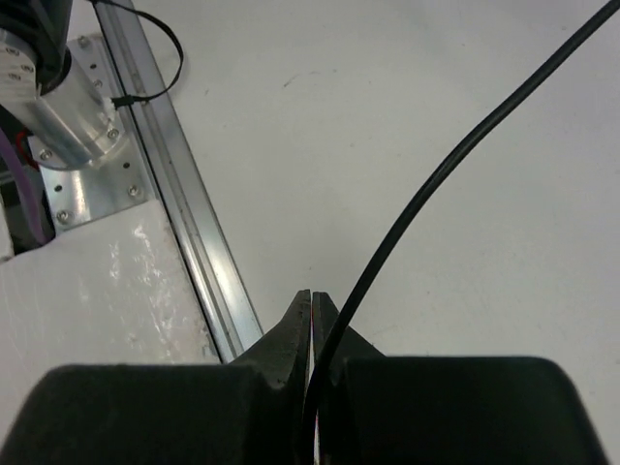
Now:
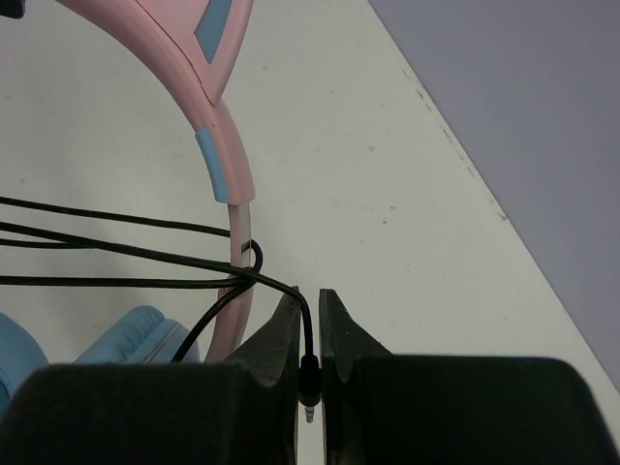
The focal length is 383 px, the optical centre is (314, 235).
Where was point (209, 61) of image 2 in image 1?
out of view
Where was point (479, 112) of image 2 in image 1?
out of view
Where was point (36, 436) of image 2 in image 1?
on the gripper
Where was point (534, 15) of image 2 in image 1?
out of view
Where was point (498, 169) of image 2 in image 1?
out of view
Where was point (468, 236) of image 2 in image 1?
out of view
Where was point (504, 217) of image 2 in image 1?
out of view
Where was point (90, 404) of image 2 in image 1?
on the gripper
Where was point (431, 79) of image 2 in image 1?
out of view
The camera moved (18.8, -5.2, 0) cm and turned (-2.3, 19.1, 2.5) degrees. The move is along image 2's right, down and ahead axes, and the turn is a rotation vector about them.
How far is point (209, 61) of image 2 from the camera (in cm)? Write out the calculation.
Match in image 1: out of view, so can't triangulate
Estimated depth ≈ 10.5 cm
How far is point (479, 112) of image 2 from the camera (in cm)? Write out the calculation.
Match in image 1: out of view, so can't triangulate
Estimated depth ≈ 56.1 cm
